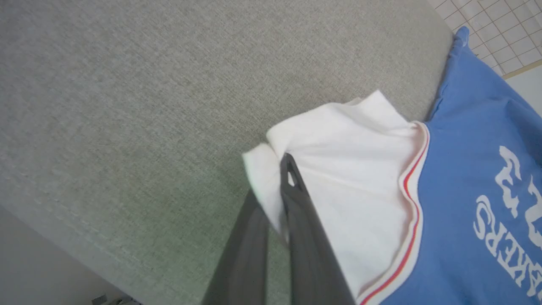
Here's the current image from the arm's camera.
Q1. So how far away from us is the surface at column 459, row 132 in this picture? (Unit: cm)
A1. It's roughly 19.5 centimetres from the lens.

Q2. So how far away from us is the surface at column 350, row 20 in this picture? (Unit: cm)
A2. It's roughly 17.8 centimetres from the lens.

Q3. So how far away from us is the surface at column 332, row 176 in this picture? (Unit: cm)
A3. It's roughly 12.8 centimetres from the lens.

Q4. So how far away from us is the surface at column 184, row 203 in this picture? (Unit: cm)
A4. It's roughly 10.8 centimetres from the lens.

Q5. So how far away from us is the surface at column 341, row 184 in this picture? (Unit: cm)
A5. It's roughly 13.0 centimetres from the lens.

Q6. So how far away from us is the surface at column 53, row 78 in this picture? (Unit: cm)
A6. It's roughly 9.9 centimetres from the lens.

